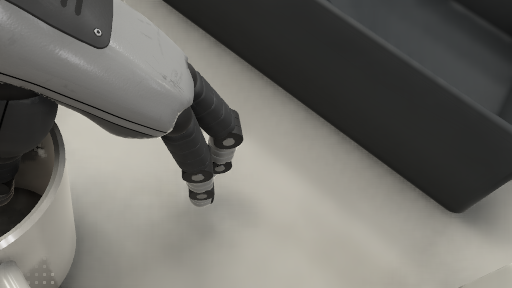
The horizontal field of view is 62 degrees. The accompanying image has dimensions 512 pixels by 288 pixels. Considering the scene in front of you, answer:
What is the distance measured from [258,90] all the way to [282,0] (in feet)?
0.251

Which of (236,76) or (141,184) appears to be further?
(236,76)

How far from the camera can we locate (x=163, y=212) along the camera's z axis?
0.886 ft

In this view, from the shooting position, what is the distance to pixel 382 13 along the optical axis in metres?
0.448

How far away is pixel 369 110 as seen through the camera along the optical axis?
31.5 cm

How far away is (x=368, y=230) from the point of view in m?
0.302

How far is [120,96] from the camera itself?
0.154 m

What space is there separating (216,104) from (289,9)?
0.132 metres

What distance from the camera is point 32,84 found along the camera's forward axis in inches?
5.56

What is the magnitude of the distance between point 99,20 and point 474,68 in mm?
399

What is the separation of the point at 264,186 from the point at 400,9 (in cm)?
28.1

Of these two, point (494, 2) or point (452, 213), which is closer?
point (452, 213)

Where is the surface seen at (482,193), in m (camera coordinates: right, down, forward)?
(0.159, 0.035, 0.301)

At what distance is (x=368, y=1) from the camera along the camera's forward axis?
1.491 ft

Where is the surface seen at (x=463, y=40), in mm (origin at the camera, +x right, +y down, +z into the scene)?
(222, -111, 460)

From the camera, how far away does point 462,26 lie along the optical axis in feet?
1.560

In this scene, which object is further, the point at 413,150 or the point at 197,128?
the point at 413,150

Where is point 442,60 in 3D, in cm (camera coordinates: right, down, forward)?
(18.6, -8.3, 42.9)

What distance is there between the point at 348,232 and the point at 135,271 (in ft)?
0.469

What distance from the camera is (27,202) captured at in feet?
0.806

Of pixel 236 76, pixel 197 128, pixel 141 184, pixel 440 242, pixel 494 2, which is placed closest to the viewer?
pixel 197 128

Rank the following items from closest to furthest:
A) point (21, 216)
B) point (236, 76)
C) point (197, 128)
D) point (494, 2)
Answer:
point (197, 128)
point (21, 216)
point (236, 76)
point (494, 2)

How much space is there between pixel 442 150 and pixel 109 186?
0.225 metres
